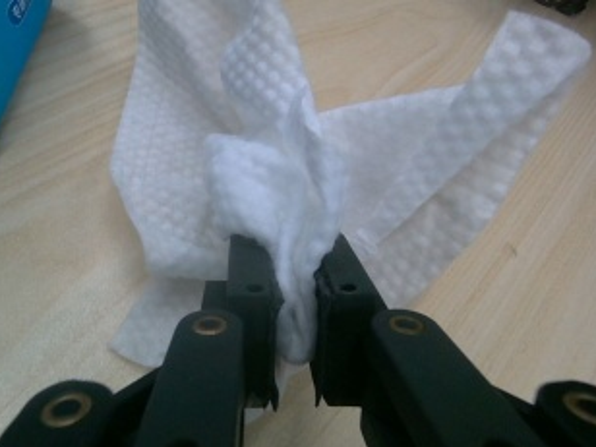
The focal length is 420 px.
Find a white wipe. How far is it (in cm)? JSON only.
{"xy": [389, 169], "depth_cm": 11.4}
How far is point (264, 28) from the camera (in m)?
0.105
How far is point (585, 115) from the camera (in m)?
0.209
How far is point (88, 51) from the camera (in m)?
0.147
